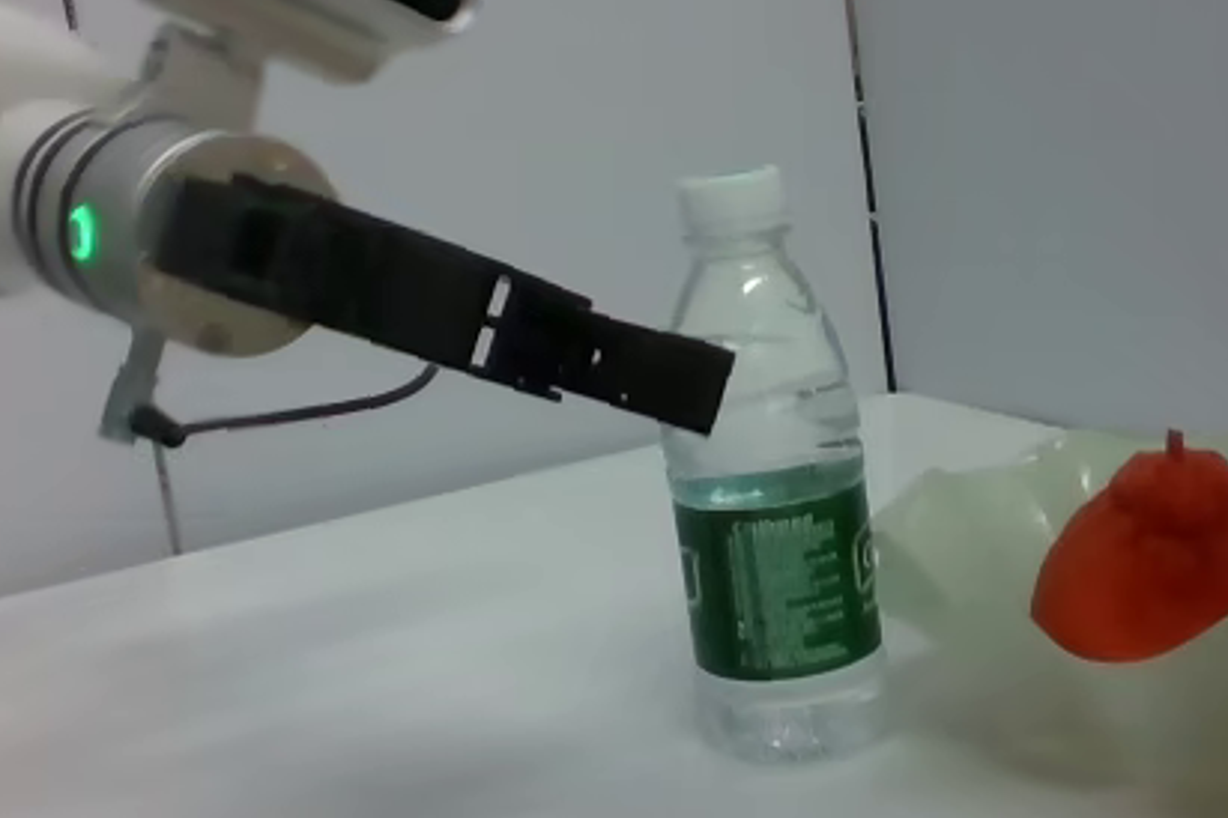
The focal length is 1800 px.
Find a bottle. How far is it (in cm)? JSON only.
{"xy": [769, 494], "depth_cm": 53.0}
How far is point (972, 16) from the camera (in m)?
0.916
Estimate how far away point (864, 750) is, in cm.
55.5
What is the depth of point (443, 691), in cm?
65.1
